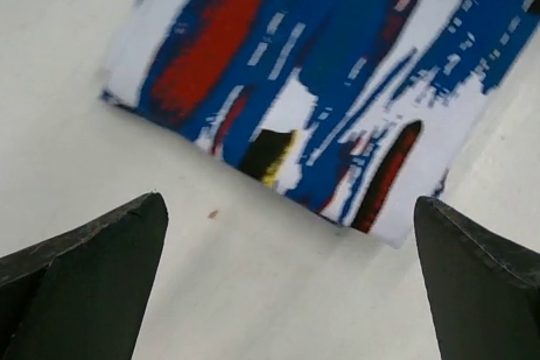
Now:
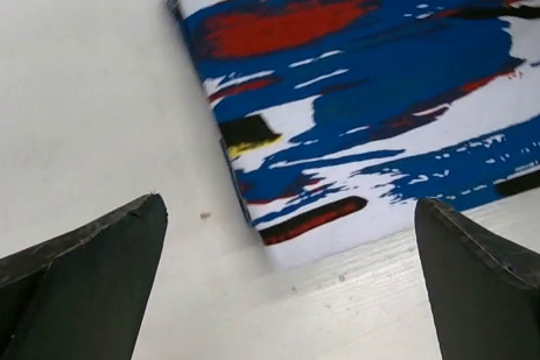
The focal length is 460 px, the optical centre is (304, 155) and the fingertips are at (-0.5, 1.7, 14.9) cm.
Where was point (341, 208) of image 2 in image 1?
[404, 144]
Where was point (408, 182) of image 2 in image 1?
[444, 73]
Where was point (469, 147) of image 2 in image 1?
out of view
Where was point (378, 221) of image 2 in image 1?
[447, 130]
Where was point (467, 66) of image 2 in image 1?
out of view
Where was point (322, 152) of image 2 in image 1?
[343, 112]
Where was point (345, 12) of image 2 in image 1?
out of view
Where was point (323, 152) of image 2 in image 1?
[344, 111]
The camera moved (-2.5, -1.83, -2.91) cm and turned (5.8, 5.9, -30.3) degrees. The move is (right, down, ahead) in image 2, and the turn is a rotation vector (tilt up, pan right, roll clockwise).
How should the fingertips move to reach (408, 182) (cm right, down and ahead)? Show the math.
Same point in image 1: (444, 73)
Lens distortion: small
With the camera's turn undone = (444, 73) rotated by (-5.8, -5.9, 30.3) degrees = (405, 187)
Parallax in y = 187 − 182 = 5 px, too small to triangulate
Estimated depth ≈ 29.6 cm
Right of the camera = (x − centre x) × depth / focal length = (408 − 304) × 29.6 / 460 = 6.7 cm
Down from the camera = (y − centre y) × depth / focal length = (182 − 155) × 29.6 / 460 = 1.7 cm
Offset = (right, down, depth) − fingertips = (6.7, 1.7, 29.6) − (-0.5, 1.7, 14.9) = (7.2, 0.0, 14.7) cm
Would closing now pinch that exact spot? no
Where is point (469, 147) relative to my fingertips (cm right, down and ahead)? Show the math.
Same point in image 1: out of view, so can't triangulate
Estimated depth ≈ 30.1 cm
Right of the camera = (x − centre x) × depth / focal length = (469 − 304) × 30.1 / 460 = 10.8 cm
Down from the camera = (y − centre y) × depth / focal length = (147 − 155) × 30.1 / 460 = -0.5 cm
Offset = (right, down, depth) − fingertips = (10.8, -0.5, 30.1) − (-0.5, 1.7, 14.9) = (11.3, -2.2, 15.2) cm
Would closing now pinch that exact spot? no
